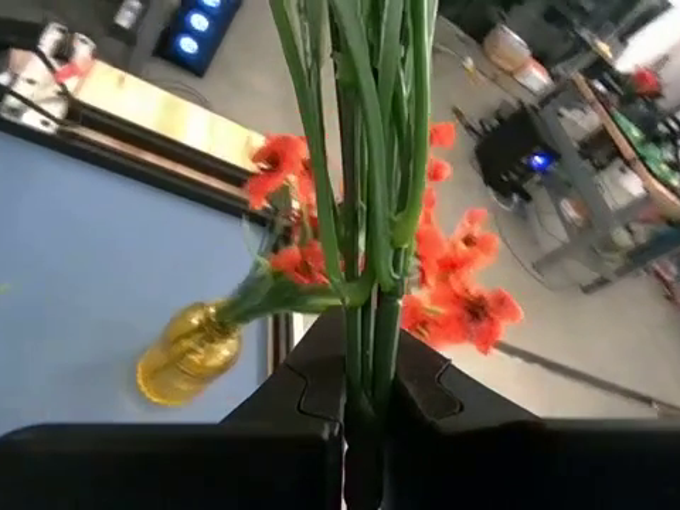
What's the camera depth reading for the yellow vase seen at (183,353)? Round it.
Approx. 36 cm.

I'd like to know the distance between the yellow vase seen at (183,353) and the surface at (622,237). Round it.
Approx. 336 cm.

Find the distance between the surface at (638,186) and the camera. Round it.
Approx. 288 cm.

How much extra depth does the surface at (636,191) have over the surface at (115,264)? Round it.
Approx. 242 cm.

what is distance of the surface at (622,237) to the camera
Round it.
Approx. 308 cm.

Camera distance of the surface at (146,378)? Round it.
Approx. 40 cm.

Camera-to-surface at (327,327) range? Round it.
Approx. 9 cm.

